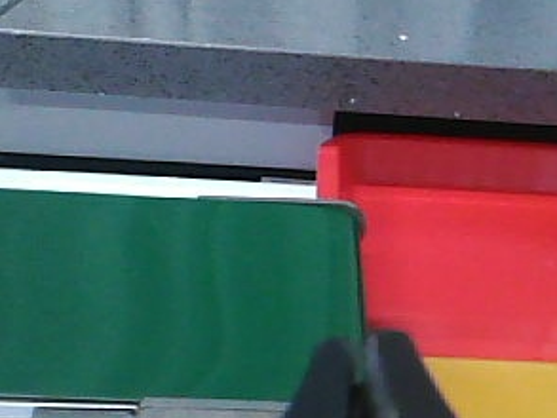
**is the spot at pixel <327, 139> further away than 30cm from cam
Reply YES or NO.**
YES

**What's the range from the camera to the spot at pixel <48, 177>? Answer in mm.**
Roughly 633mm

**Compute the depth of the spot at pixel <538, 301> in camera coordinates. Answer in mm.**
Roughly 502mm

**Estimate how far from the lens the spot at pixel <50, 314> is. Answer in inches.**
Roughly 14.1in

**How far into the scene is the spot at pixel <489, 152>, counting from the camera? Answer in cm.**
Roughly 60.9cm

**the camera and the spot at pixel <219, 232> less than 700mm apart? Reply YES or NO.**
YES

